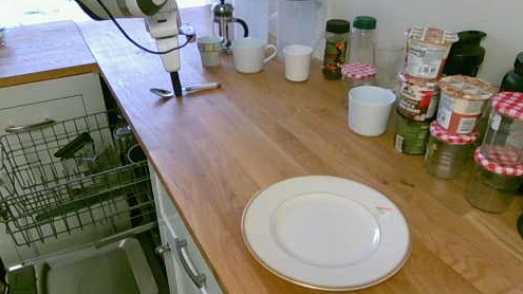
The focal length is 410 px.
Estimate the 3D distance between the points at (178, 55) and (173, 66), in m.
0.027
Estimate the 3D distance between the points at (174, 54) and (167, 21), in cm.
7.5
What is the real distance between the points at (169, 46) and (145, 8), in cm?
10.4
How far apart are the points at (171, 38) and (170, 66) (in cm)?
6.1
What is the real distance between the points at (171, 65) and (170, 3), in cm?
13.9
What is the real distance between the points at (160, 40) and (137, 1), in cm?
11.2
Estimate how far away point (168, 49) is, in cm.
92.0
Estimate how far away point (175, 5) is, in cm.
94.5
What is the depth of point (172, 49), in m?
0.922
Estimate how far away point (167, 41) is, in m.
0.917
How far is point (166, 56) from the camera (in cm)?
92.6
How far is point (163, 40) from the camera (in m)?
0.917
